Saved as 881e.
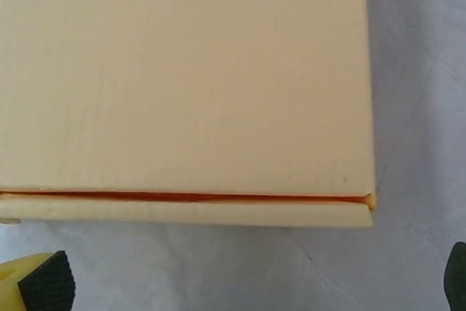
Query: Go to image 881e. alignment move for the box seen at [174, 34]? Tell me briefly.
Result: Just 2.3 cm left and 4.4 cm up.
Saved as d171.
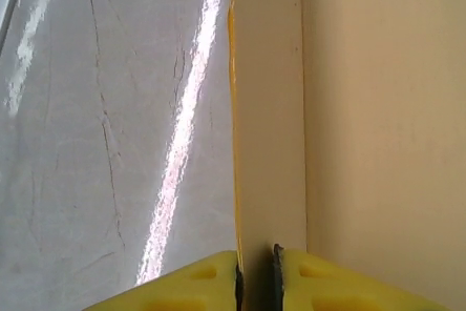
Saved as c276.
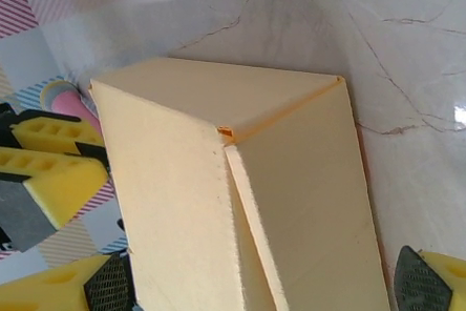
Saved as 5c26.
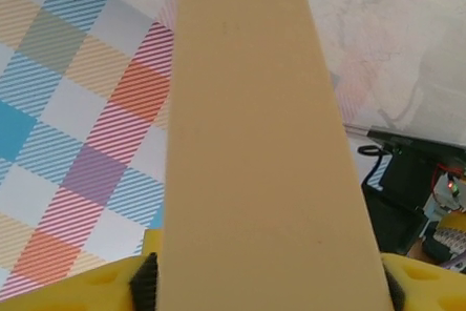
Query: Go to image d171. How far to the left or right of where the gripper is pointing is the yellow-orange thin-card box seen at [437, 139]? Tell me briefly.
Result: Looks like 6.0 cm right.
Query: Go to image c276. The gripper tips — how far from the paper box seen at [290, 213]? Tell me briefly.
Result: About 2.3 cm straight-line.
